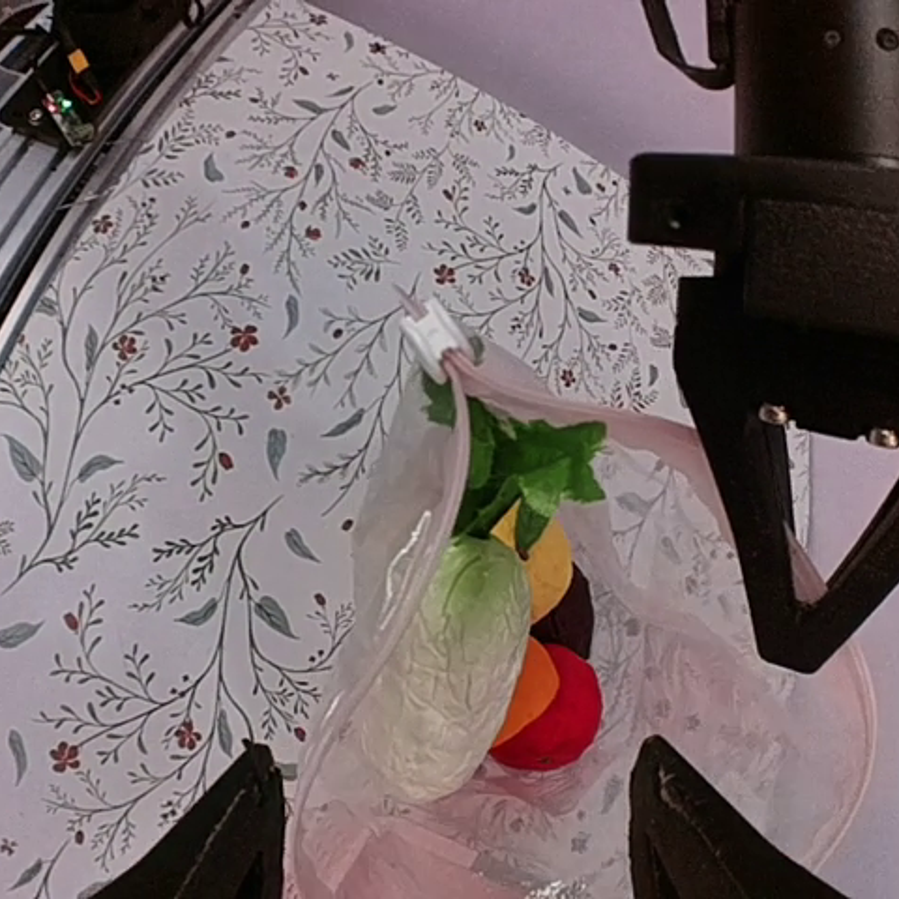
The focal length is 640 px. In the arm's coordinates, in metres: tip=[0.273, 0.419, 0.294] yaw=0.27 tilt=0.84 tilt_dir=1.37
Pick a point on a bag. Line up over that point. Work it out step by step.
Bag: pixel (512, 843)
Spot straight below the gripper: (232, 667)
Gap right in the picture ≈ 0.183 m
Gap up in the picture ≈ -0.130 m
Picture right, in the arm's axes = (cos(yaw), sin(yaw)) = (cos(0.27), sin(0.27)) = (0.964, 0.267)
Picture up, in the arm's axes = (-sin(yaw), cos(yaw)) = (-0.267, 0.964)
Move = gap right × picture right + gap up × picture up = 0.183 × (0.964, 0.267) + (-0.130) × (-0.267, 0.964) = (0.211, -0.076) m
Target = tip + move = (0.273, 0.419) + (0.211, -0.076) = (0.484, 0.343) m
Distance to move = √(0.211² + (-0.076)²) = 0.224 m
Lined up before the move (within 0.02 m)? 0.224 ≥ 0.02, so no
